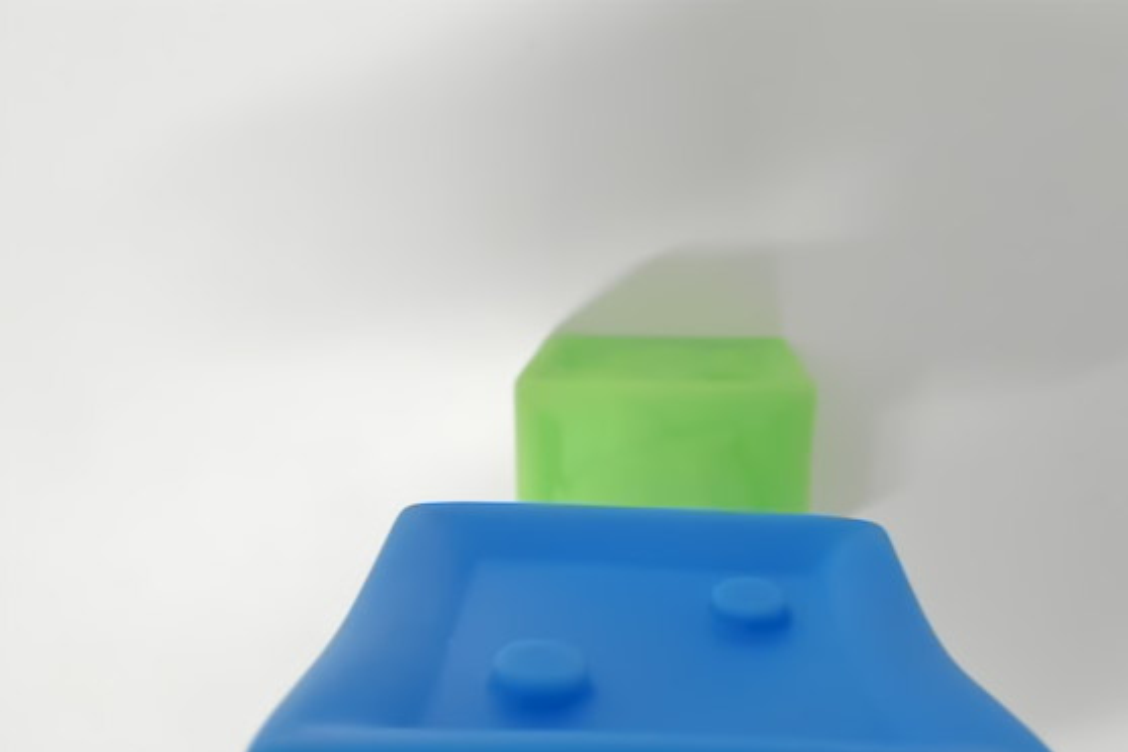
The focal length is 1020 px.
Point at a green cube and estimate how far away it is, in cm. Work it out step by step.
Pixel: (694, 423)
Endpoints: (515, 419), (810, 425)
Size in the image = √((810 - 515)² + (425 - 419)²) = 295 px
Actual size ≈ 5.3 cm
Distance = focal length × actual size / size in the image = 1020 × 5.3 / 295 = 18.3 cm
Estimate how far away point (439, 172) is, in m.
0.22
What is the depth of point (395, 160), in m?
0.22
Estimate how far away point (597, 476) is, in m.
0.19
